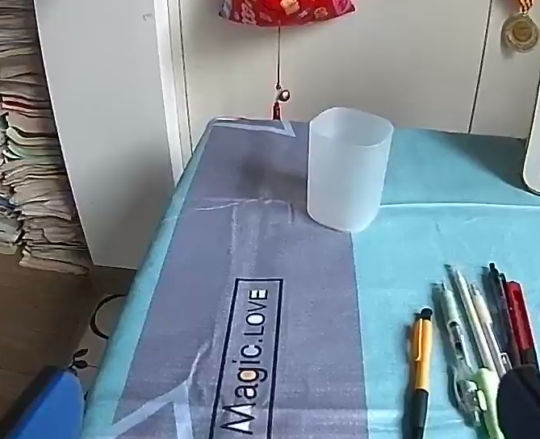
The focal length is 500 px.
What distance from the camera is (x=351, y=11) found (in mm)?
744

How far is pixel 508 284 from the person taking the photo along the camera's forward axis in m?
0.39

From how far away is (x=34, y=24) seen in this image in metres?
0.83

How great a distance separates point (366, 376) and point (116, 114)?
691mm

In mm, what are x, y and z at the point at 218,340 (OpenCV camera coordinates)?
(-39, 90, 358)

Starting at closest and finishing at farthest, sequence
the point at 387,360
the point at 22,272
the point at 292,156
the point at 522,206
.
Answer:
the point at 387,360, the point at 522,206, the point at 292,156, the point at 22,272

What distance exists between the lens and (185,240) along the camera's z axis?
45.3cm

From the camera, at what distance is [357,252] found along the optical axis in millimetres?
442

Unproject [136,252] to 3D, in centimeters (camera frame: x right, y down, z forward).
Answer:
(-29.2, 7.0, 105.2)

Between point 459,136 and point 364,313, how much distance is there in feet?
1.17

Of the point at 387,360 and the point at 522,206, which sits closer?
the point at 387,360

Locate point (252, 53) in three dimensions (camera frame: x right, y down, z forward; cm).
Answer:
(-3.2, -28.4, 81.7)

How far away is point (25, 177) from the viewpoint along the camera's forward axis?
107.3 cm

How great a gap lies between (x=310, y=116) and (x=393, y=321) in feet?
1.86

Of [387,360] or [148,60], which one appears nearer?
[387,360]

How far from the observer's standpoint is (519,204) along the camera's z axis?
497mm

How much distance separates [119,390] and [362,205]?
10.48 inches

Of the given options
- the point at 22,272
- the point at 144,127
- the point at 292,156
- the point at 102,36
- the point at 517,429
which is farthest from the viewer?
the point at 22,272

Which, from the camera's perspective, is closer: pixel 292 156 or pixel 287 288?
pixel 287 288

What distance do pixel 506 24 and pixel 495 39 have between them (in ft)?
0.11

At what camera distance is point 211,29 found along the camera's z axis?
0.80 metres

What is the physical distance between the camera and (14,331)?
103.2 centimetres

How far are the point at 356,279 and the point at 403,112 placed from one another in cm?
52.2
